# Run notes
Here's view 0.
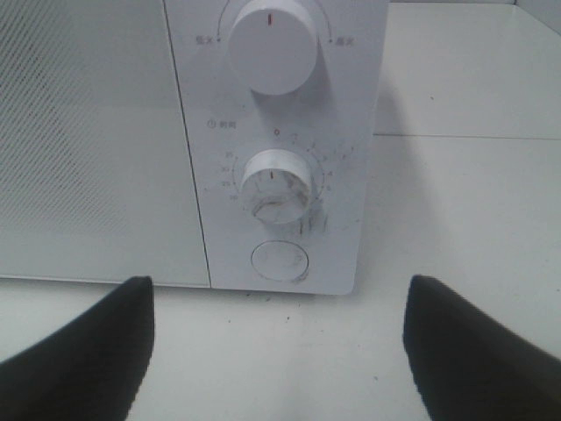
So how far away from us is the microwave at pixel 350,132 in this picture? It's about 8.5 inches away.
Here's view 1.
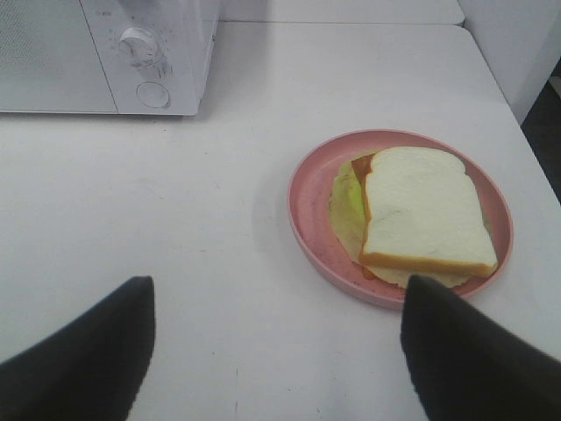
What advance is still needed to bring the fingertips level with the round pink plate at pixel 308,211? Approx. 11.9 inches.
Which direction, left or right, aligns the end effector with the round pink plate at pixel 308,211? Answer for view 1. I'm going with right.
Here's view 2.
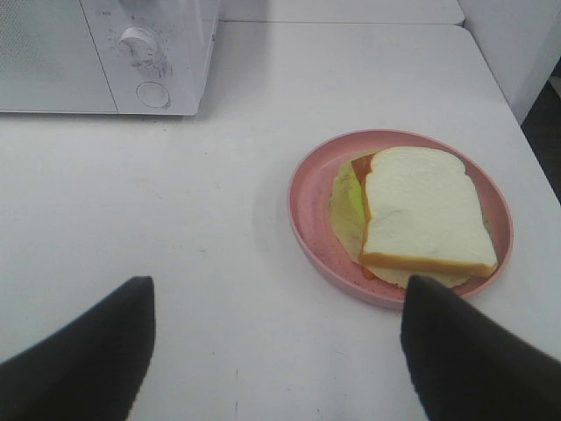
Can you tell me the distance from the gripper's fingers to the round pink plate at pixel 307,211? Something like 12.7 inches.
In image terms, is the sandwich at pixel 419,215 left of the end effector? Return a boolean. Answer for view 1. false
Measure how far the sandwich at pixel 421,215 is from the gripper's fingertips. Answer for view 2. About 11.5 inches straight-line.
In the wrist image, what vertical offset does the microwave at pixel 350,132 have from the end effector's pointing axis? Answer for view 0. Move 0.9 inches up.
